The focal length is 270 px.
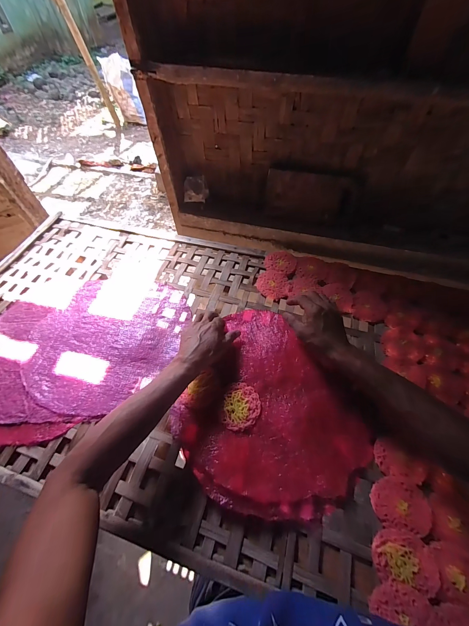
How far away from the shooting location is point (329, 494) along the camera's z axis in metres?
0.405

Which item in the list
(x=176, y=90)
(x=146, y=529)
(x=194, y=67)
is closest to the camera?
(x=146, y=529)

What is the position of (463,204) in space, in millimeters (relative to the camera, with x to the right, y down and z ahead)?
(640, -304, 745)

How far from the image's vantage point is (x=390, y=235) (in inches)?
33.82

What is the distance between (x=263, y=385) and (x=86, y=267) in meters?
0.553

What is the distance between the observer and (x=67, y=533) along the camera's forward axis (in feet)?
0.855

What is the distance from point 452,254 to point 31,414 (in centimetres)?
115.0

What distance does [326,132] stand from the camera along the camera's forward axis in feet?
2.325

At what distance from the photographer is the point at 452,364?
20.40 inches

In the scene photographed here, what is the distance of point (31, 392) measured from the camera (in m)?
0.508

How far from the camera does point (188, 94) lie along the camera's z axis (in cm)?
73.1

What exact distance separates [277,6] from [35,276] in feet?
2.714

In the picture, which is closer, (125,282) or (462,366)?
(462,366)

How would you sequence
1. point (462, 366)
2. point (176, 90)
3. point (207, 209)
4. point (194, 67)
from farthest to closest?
point (207, 209) > point (176, 90) > point (194, 67) > point (462, 366)

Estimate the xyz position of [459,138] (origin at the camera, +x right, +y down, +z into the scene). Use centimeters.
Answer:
(54.8, -42.5, 64.8)

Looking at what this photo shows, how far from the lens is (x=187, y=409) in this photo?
0.481 m

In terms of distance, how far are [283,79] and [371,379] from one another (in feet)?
2.143

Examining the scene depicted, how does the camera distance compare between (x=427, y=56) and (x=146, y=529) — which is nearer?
(x=146, y=529)

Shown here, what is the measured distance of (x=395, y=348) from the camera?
539 mm

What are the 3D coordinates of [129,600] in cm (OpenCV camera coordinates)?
(-38.3, 104.5, 96.9)

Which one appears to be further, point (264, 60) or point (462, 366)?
point (264, 60)

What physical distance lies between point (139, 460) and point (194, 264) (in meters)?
0.446

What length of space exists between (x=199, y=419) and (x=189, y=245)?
1.488 feet
